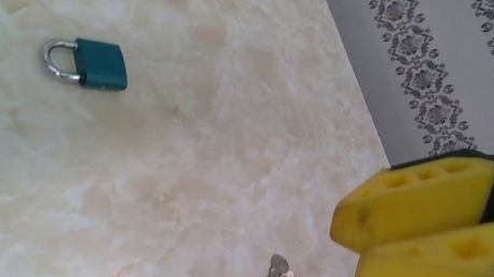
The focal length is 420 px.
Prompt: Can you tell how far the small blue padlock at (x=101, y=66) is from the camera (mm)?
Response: Around 316 millimetres.

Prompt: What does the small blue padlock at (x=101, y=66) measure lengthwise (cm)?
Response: Around 5.9 centimetres.

